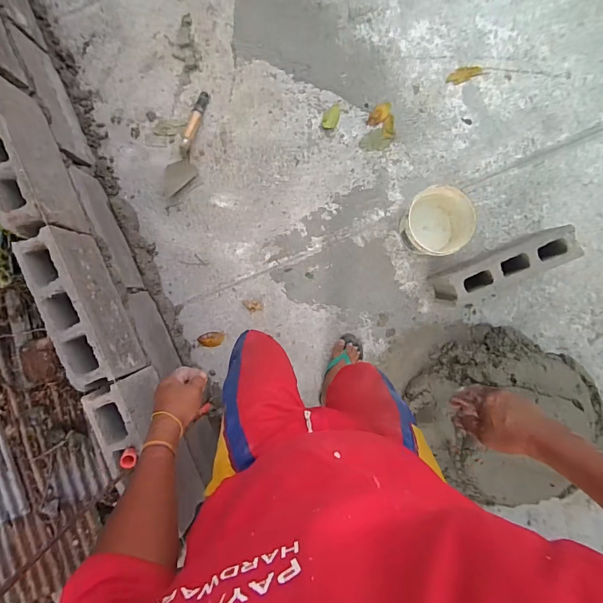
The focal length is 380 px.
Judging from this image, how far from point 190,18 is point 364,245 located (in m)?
1.00

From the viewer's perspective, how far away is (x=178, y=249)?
1.33m

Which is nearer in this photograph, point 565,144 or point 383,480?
point 383,480

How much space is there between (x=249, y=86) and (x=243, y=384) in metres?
1.10

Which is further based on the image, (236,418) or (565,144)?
(565,144)

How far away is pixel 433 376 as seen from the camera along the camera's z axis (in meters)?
1.30

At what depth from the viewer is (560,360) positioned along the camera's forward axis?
1222 millimetres

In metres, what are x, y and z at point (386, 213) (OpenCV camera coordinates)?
(0.298, -0.309, 1.322)

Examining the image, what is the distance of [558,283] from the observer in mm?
1318

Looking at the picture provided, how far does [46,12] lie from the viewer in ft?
4.34

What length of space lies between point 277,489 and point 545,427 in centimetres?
34.7

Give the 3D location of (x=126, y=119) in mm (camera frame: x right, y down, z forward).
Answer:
(-618, -643, 1334)

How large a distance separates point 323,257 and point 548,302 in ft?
2.65

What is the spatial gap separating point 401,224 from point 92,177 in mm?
1052

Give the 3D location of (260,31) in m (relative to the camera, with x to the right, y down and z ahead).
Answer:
(-0.143, -0.943, 1.323)

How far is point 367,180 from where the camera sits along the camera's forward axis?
1323 millimetres

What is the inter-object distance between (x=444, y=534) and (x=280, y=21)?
1.58 m

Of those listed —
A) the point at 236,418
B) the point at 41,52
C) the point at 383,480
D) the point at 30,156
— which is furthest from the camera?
the point at 41,52

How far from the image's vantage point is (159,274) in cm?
133.3

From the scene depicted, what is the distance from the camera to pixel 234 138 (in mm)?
1321

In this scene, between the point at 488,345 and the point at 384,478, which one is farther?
the point at 488,345

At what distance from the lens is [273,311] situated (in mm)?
1339

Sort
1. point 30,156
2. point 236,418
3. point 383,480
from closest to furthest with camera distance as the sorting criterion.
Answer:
point 383,480
point 236,418
point 30,156
